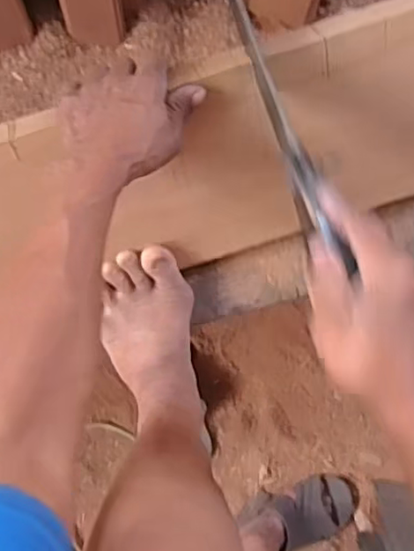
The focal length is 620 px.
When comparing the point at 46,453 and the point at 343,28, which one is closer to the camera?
the point at 46,453

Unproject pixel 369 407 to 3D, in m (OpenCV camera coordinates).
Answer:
(0.101, 0.082, 0.397)

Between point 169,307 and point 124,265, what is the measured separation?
0.207 ft

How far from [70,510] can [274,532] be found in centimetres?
90.5

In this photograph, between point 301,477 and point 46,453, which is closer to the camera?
point 46,453

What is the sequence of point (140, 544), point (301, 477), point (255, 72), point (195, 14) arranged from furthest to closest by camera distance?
point (301, 477) → point (195, 14) → point (255, 72) → point (140, 544)

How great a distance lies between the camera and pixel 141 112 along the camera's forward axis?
48.8 centimetres

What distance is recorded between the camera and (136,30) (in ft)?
3.120

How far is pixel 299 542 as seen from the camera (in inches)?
48.83

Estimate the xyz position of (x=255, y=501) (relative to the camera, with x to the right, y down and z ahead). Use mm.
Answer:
(94, 445, 1248)

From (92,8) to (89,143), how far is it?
515mm

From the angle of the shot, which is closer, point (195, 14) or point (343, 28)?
point (343, 28)

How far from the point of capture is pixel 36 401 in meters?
0.366

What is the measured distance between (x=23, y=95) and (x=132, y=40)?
0.190 m

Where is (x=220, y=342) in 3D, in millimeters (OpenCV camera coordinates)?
(25, 137, 1290)

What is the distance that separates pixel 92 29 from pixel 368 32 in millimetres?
526

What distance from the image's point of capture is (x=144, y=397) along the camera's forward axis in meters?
0.635

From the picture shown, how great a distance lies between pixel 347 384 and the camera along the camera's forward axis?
0.403 m

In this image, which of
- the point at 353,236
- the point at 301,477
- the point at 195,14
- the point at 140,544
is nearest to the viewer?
the point at 140,544

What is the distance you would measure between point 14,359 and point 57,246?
8.1 cm

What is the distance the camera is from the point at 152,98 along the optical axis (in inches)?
19.54

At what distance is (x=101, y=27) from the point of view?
0.928 m

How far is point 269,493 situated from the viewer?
4.099 ft
